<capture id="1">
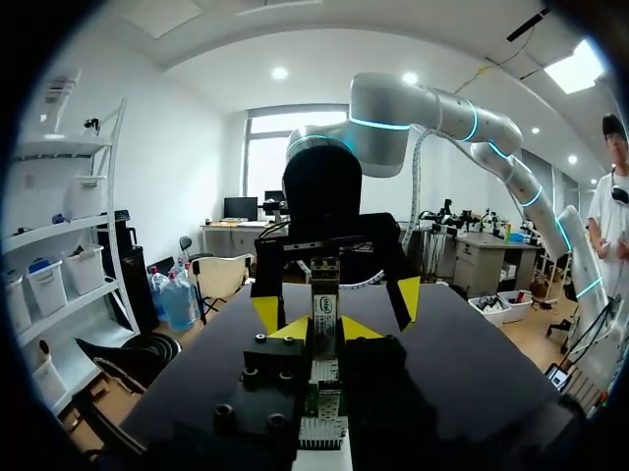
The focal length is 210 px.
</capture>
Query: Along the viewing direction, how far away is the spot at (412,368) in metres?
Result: 0.282 m.
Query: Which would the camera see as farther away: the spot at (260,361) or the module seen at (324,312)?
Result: Farther: the module seen at (324,312)
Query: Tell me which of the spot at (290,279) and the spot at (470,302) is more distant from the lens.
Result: The spot at (290,279) is more distant.
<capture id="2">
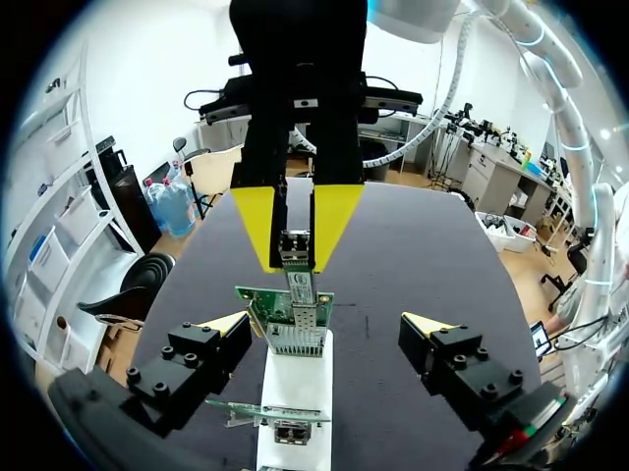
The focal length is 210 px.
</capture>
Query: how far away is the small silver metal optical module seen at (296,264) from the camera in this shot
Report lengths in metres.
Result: Maybe 0.099 m.
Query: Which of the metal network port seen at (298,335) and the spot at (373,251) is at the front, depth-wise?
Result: The metal network port seen at (298,335) is the nearer one.
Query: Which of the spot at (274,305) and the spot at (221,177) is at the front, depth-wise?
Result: Closer: the spot at (274,305)
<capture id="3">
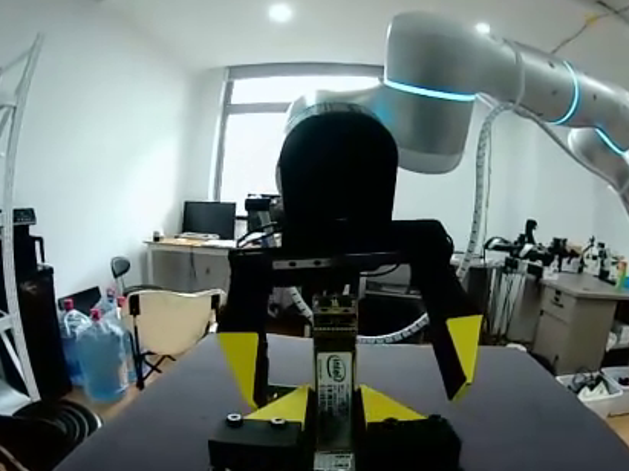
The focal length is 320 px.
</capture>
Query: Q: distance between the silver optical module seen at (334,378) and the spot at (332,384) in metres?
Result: Around 0.002 m.
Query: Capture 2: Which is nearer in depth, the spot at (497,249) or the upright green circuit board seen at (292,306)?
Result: The upright green circuit board seen at (292,306) is nearer the lens.
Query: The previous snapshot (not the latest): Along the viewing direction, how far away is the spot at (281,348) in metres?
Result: About 0.192 m.
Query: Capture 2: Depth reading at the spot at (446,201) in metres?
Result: Roughly 0.510 m from the viewpoint.
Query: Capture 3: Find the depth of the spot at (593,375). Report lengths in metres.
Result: It's about 1.281 m away.
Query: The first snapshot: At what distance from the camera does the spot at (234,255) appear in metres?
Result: It's roughly 3.059 m from the lens.
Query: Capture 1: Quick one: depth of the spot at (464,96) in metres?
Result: 1.730 m or so.
